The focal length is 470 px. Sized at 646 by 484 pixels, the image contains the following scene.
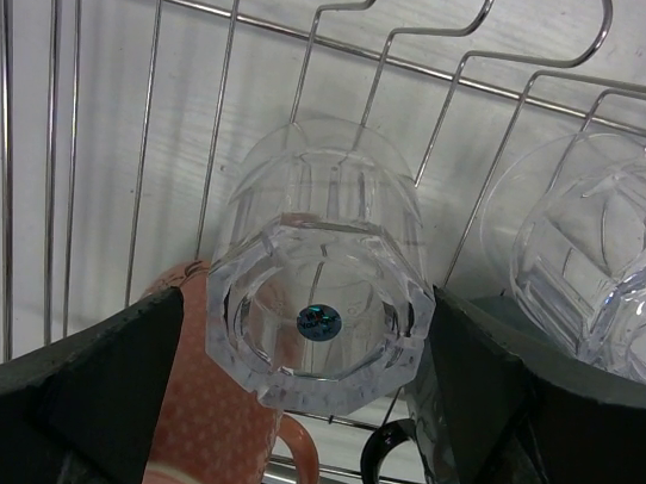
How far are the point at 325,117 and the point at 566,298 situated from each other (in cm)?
13.1

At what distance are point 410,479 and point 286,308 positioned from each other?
0.794ft

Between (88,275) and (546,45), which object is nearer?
(546,45)

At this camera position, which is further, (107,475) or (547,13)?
(547,13)

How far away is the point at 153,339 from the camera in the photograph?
126 millimetres

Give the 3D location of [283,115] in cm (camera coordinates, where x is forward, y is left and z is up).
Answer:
(22.1, 1.9, 6.0)

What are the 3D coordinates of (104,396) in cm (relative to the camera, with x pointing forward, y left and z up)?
(10.0, 4.7, -3.3)

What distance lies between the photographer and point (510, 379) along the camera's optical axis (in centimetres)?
9.1

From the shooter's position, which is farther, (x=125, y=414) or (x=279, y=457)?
(x=279, y=457)

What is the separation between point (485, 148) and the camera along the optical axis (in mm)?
225

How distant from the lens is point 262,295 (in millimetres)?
133

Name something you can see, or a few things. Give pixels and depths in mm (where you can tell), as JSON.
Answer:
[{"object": "mug handle", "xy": [370, 465], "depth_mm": 236}, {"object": "orange-red cup", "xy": [211, 428], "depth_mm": 154}, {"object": "upturned clear glass", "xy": [324, 237]}]

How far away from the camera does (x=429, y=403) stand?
20.1 centimetres

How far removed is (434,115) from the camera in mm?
219

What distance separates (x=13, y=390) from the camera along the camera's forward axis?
74 mm

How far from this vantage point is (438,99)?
216mm

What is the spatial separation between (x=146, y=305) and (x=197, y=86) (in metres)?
0.128
